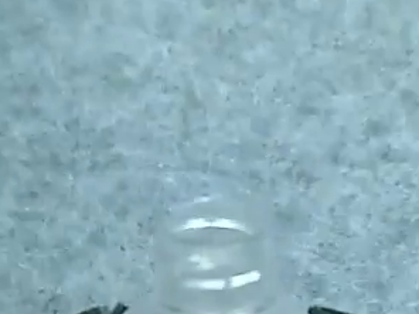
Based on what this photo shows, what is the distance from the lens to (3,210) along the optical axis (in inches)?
7.41

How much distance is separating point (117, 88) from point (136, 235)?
1.72 inches

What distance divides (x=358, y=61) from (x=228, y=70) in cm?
3.9

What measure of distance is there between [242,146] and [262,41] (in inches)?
1.22

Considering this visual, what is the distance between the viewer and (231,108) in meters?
0.190

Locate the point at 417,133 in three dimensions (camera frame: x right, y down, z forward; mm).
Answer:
(64, -7, 194)

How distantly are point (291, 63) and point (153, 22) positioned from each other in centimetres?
4.1

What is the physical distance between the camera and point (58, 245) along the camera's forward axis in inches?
7.48

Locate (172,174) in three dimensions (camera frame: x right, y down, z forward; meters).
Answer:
(-0.011, 0.005, 0.190)

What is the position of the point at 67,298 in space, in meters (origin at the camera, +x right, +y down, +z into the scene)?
(-0.043, 0.043, 0.191)

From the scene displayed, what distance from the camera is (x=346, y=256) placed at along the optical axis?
196 millimetres

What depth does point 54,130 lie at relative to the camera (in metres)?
0.187

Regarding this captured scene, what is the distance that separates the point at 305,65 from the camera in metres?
0.190

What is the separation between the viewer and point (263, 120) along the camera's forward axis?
191 millimetres

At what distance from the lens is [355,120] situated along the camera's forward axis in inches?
7.57

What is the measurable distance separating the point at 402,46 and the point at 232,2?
0.052m

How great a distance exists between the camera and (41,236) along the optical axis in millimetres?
189

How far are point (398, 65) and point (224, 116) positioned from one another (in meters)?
0.055
